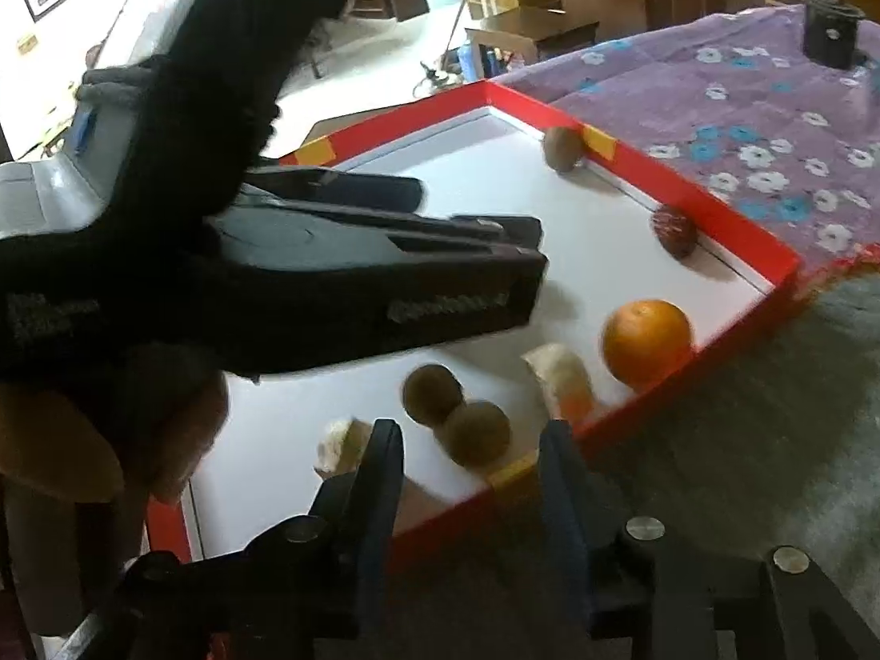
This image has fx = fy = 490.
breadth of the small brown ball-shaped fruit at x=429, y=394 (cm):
2.0
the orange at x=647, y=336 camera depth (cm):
15.4
